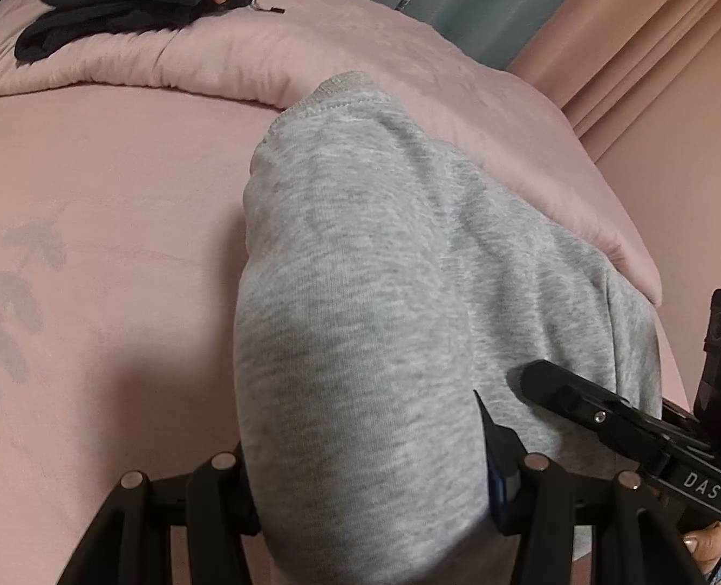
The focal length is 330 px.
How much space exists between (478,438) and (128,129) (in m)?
0.330

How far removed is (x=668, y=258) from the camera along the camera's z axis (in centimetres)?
88.3

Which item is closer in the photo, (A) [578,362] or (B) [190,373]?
(A) [578,362]

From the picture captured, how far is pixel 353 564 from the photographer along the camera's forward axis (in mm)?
54

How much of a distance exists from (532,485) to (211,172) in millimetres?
271

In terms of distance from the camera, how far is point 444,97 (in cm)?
39.7

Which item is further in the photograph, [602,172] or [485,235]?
[602,172]

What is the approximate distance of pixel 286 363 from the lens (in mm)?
70

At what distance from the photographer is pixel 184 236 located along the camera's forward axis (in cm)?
19.4

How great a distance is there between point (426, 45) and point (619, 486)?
0.848 meters

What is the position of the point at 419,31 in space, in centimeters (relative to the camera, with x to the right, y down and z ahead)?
(13.5, -69.4, 67.2)

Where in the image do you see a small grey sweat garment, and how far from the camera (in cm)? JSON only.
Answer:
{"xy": [383, 307], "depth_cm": 7.4}

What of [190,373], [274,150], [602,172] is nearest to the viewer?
[274,150]

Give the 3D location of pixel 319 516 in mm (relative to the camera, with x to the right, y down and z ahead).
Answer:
(-9, 47, 59)

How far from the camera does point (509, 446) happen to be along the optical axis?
0.076 meters

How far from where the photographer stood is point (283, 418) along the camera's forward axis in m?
0.067

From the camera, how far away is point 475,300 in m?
0.141

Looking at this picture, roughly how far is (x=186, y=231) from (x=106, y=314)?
0.254 ft

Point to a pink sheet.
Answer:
(87, 285)
